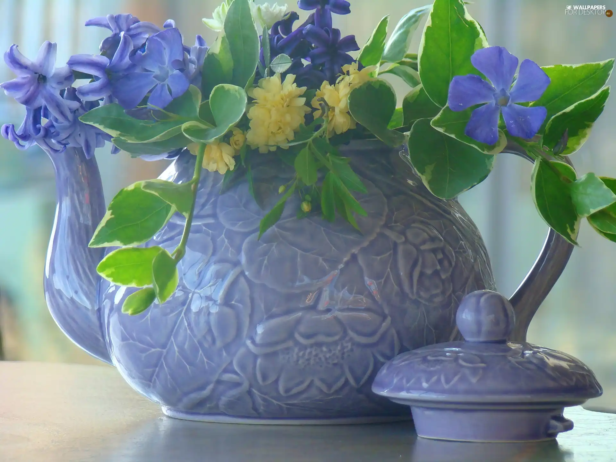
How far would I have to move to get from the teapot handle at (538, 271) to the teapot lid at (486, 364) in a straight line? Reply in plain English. I get 9.8 cm.
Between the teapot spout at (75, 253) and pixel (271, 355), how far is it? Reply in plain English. Just about 11.9 cm.
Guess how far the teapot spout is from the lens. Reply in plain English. Approximately 52.0 cm.
